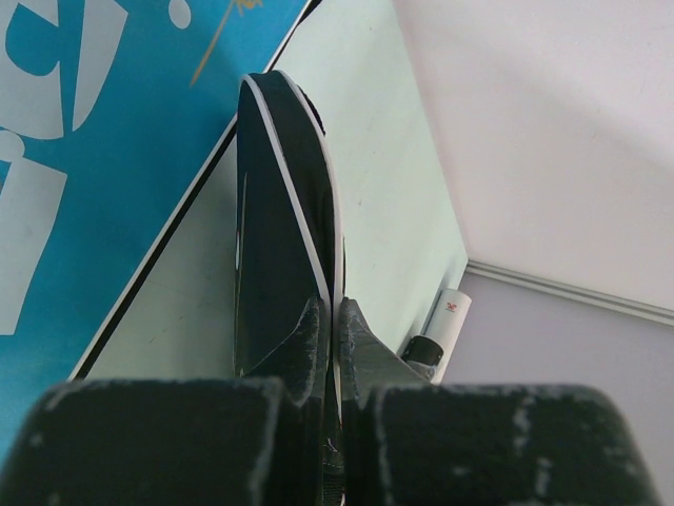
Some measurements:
* **closer to viewer pixel [546, 134] vs pixel [475, 337]:** pixel [546, 134]
* **camera depth of pixel [476, 214] (m):** 0.833
* **estimated depth of pixel [578, 371] (m):** 0.906
* **which nearer pixel [609, 329] or pixel [44, 154]:** pixel [44, 154]
* **viewer distance to pixel [574, 121] (m):** 0.522
* **est. distance pixel [574, 121] to pixel [609, 329] (m):** 0.602
